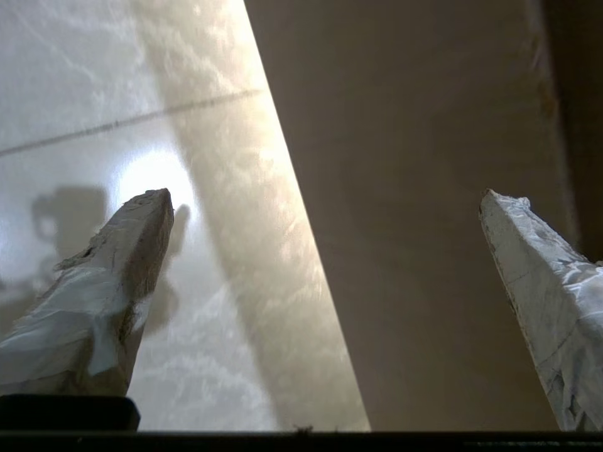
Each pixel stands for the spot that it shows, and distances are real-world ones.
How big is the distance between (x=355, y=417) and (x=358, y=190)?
513 mm

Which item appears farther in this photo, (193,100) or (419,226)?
(193,100)

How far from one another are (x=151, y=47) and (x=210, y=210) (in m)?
0.226

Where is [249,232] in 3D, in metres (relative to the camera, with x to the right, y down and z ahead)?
(-0.076, 0.010, 0.594)

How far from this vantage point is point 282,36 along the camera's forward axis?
1.083 feet

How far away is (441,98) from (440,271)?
0.346 feet

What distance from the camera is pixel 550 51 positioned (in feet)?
0.495

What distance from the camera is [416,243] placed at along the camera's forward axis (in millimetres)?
264

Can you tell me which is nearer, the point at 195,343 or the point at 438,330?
the point at 438,330

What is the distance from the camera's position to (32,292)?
1.622ft

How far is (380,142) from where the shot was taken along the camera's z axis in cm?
25.9

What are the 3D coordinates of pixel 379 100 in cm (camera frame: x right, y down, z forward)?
(4.6, -7.5, 24.5)

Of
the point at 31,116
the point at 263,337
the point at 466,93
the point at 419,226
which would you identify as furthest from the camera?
the point at 263,337

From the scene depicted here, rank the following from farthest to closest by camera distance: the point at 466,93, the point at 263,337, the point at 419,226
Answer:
the point at 263,337, the point at 419,226, the point at 466,93

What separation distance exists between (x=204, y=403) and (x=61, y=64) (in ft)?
1.593

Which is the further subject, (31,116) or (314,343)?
(314,343)

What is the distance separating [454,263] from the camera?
0.238 meters

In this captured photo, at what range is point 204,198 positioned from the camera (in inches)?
22.30

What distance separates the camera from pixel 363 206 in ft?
1.003

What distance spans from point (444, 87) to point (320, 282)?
1.560 ft

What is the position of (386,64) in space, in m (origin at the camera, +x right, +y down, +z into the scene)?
(0.047, -0.090, 0.229)

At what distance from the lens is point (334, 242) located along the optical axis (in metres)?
0.373

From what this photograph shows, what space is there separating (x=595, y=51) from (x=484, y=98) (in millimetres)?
46
